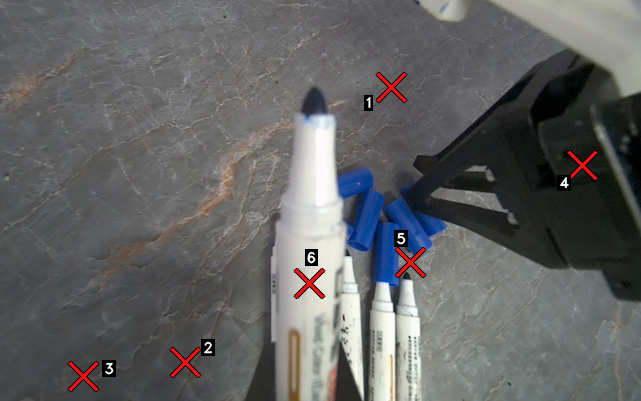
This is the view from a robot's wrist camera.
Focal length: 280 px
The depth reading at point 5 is 7.4 in.
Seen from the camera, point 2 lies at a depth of 5.2 in.
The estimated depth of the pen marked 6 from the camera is 2.0 in.
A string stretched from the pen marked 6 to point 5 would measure 5.9 in.
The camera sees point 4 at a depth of 3.7 in.
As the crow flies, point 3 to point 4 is 8.0 in.
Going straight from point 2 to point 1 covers 8.4 in.
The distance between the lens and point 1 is 8.7 in.
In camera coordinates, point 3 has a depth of 4.6 in.
